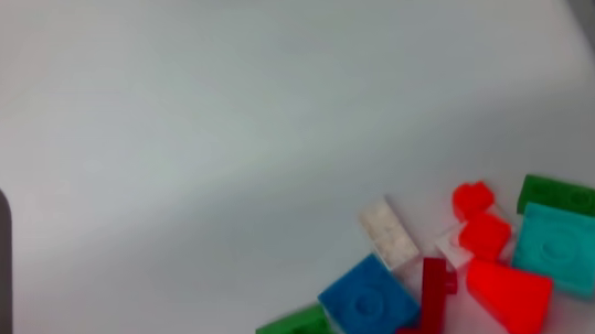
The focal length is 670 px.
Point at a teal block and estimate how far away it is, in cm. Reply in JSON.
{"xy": [561, 243], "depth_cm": 27.9}
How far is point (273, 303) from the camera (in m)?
0.313
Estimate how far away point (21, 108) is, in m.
0.441
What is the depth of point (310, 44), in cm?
39.5
